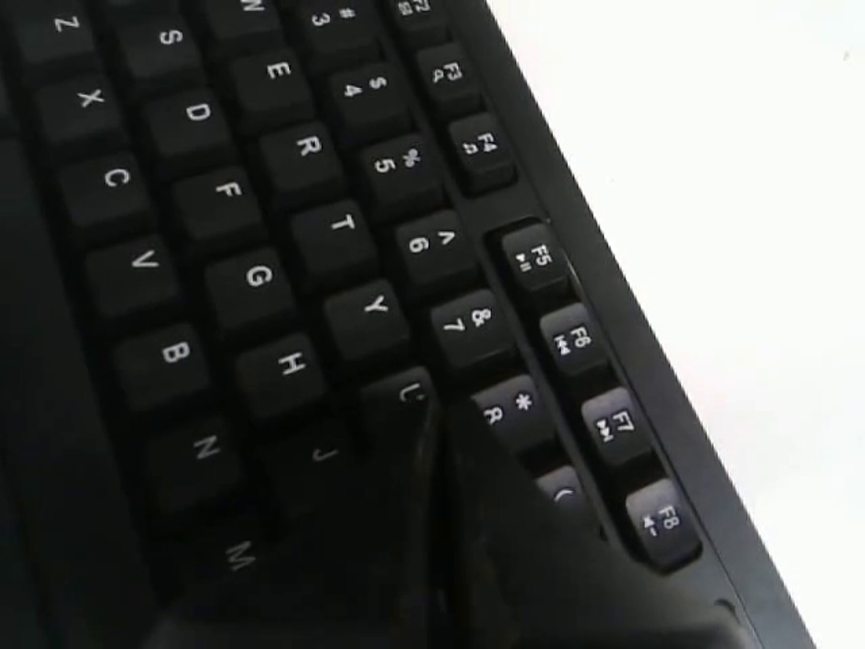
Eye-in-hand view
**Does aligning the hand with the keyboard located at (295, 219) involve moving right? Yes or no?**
No

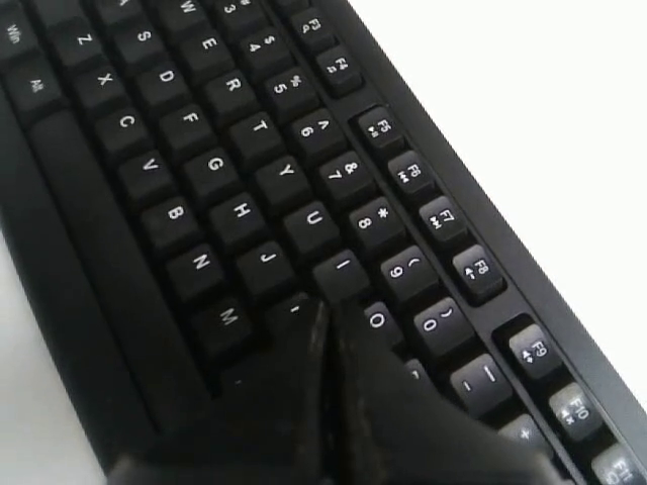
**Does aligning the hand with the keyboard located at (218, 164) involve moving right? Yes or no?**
No

